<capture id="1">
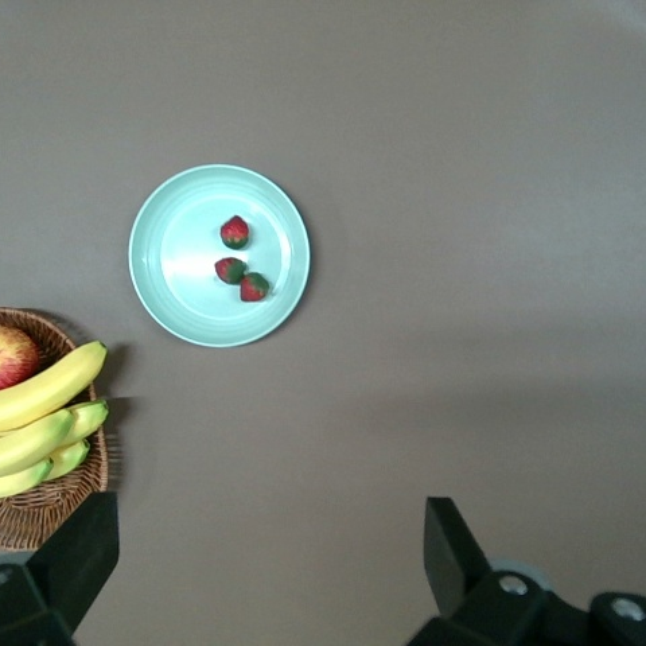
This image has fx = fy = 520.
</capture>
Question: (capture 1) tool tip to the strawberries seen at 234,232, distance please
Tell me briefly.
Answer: approx 435 mm

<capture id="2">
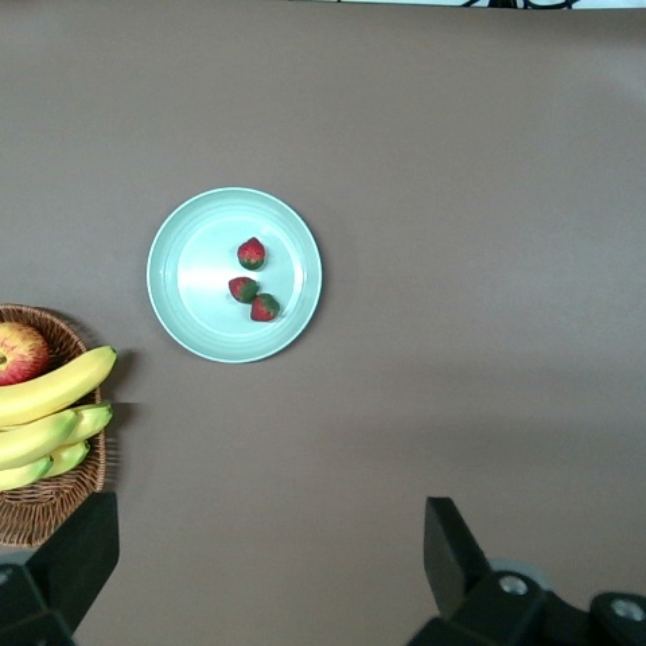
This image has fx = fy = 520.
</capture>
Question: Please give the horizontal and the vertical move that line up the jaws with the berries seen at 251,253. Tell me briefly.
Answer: Move the gripper 50 mm left and 109 mm up.

